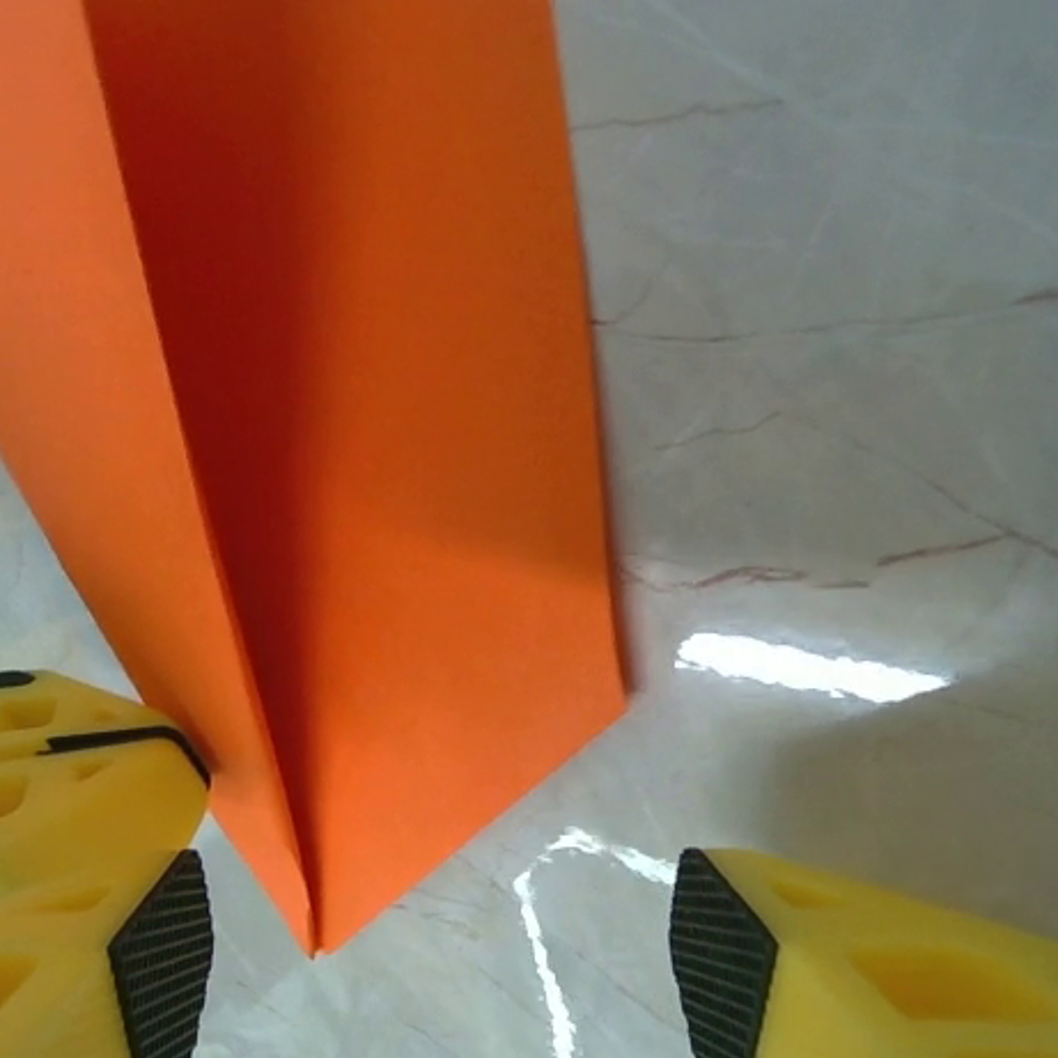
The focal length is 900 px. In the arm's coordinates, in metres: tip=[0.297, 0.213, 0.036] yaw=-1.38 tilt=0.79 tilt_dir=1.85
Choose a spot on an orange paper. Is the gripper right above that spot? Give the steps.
Orange paper: pixel (269, 230)
Going straight down, the gripper lands at: (598, 761)
Offset right in the picture ~ -0.047 m
Offset up in the picture ~ 0.058 m
Picture right, in the arm's axes = (cos(yaw), sin(yaw)) = (cos(-1.38), sin(-1.38)) = (0.190, -0.982)
Picture up, in the arm's axes = (-sin(yaw), cos(yaw)) = (0.982, 0.190)
Move = offset right * picture right + offset up * picture up = -0.047 * (0.190, -0.982) + 0.058 * (0.982, 0.190) = (0.048, 0.057) m
New position = tip + move = (0.297, 0.213) + (0.048, 0.057) = (0.345, 0.270) m
Length of the move = sqrt(0.048**2 + 0.057**2) = 0.075 m
Lined up (within 0.02 m)? 0.075 >= 0.02, so no
